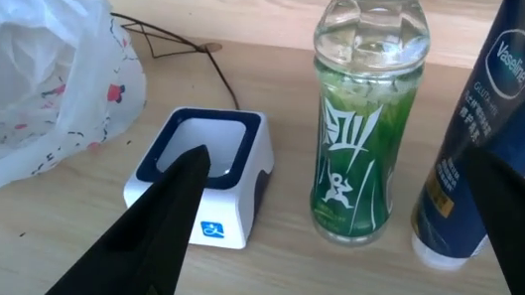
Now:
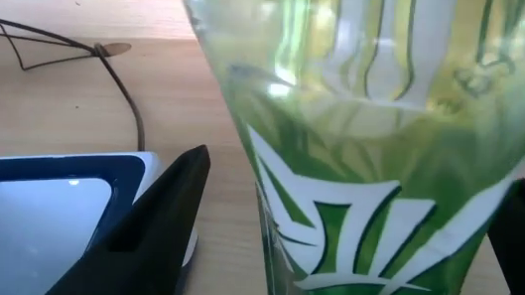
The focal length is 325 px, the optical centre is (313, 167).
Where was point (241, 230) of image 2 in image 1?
[297, 166]
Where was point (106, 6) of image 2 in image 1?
[209, 16]
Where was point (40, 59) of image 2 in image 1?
[164, 51]
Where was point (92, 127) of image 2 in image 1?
[204, 100]
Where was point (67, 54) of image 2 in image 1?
[180, 49]
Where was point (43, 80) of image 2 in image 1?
[168, 66]
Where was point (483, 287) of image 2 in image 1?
hidden
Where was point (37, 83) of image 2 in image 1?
[164, 68]
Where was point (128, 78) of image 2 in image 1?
[224, 70]
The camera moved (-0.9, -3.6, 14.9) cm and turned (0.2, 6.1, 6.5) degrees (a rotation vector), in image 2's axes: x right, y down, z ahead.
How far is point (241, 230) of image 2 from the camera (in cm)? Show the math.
Same point in image 1: (297, 166)
Lens distortion: small
Without the rotation = (297, 166) rotated by (-0.2, -6.1, -6.5) degrees = (262, 171)
Shift in y = 171 - 230 = -59 px
Pixels from centre = 171 - 167 = 4 px
Depth = (focal length * move down - pixels from centre * move ahead) / shift = (325 * (-3.6) - 4 * 14.9) / (-59) = (-1170 - 59.6) / (-59) = -1229.6 / (-59) = 20.8 cm
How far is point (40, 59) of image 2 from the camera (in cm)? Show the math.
Same point in image 1: (164, 51)
Lens distortion: small
Without the rotation = (164, 51) rotated by (-0.2, -6.1, -6.5) degrees = (107, 66)
Shift in x = 107 - 40 = 67 px
Pixels from centre = 107 - 313 = -206 px
Depth = (focal length * move right - pixels from centre * move ahead) / shift = (325 * (-0.9) - (-206) * 14.9) / 67 = (-292.5 - (-3069.4)) / 67 = 2776.9 / 67 = 41.4 cm
